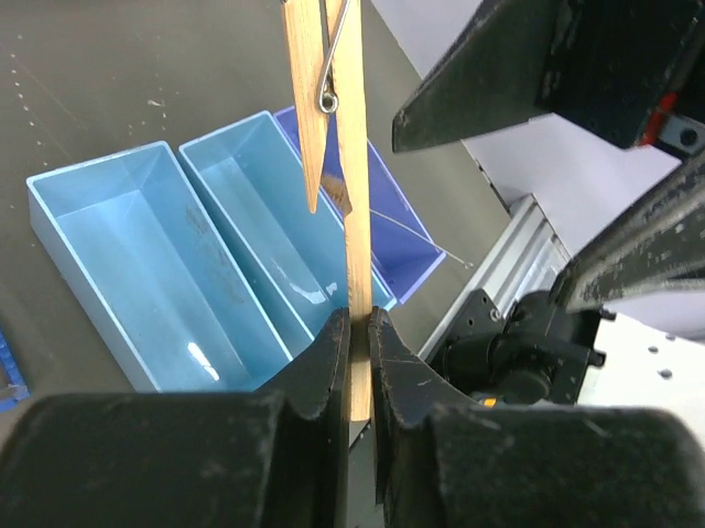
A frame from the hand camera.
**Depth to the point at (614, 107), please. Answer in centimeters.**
Roughly 15.5 centimeters from the viewpoint.

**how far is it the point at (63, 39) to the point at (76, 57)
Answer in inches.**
Straight line: 0.6 inches.

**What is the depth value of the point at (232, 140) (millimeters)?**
Around 309 millimeters.

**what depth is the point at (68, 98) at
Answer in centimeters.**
Looks like 29.4 centimeters.

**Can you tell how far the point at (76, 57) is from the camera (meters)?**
Roughly 0.304 meters from the viewpoint.

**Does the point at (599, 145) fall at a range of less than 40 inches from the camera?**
Yes

